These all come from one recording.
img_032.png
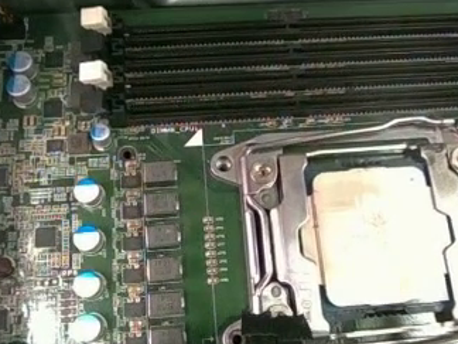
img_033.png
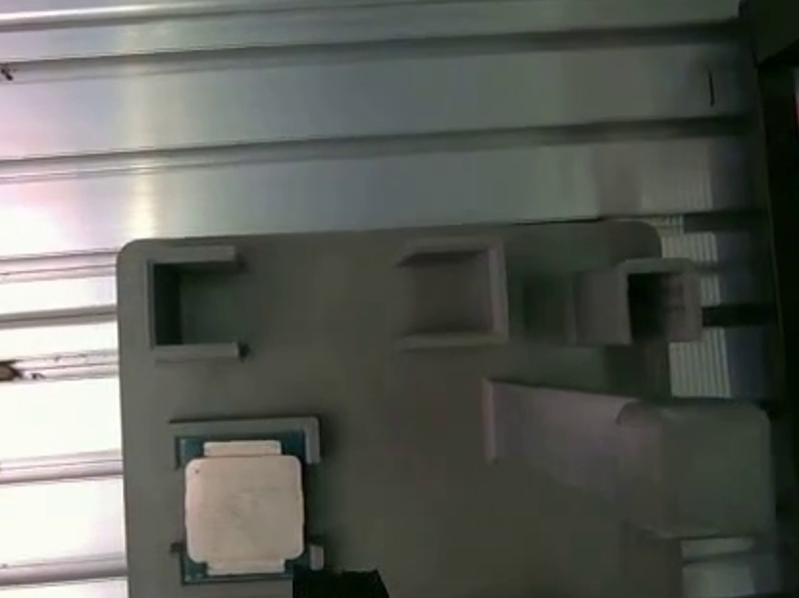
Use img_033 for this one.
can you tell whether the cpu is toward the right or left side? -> Left.
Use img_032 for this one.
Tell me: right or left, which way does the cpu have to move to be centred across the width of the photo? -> Left.
